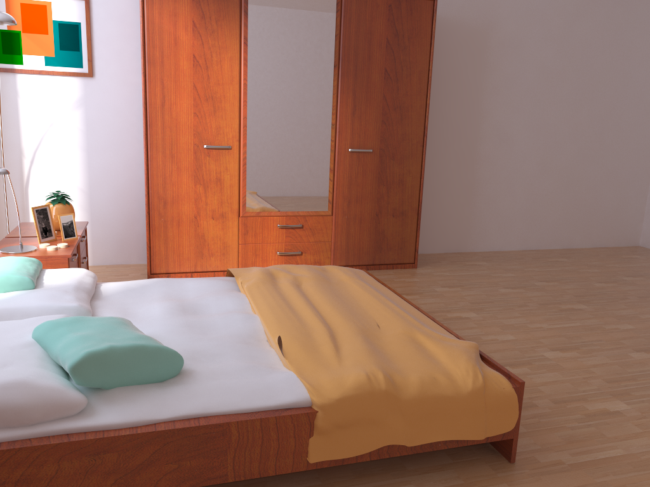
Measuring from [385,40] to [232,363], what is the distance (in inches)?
113

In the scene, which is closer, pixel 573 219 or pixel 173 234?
pixel 173 234

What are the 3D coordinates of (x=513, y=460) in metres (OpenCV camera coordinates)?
(0.63, 0.73, 1.89)

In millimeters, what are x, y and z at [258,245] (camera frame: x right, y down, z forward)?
(-471, 16, 3995)

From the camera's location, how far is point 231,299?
245 cm

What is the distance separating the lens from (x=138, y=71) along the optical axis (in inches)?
155

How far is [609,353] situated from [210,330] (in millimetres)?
2034

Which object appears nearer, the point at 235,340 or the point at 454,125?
the point at 235,340

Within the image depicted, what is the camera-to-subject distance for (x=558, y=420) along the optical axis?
7.16 feet

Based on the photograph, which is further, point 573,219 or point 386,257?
point 573,219

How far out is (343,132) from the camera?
13.1 ft

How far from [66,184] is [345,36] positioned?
86.7 inches

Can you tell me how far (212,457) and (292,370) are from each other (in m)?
0.37

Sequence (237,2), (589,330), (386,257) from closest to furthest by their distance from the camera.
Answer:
(589,330)
(237,2)
(386,257)

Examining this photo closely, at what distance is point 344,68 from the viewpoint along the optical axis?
12.8ft

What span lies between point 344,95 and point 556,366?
227 centimetres

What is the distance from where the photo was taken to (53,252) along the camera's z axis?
2.71 meters

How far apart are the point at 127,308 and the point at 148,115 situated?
5.48ft

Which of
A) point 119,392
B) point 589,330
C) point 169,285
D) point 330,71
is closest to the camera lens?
point 119,392

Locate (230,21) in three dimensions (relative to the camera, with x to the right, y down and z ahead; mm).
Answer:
(-609, -1424, 3614)

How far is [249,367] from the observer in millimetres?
1810

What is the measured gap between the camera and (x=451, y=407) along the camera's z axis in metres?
1.75

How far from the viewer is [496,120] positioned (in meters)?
4.87
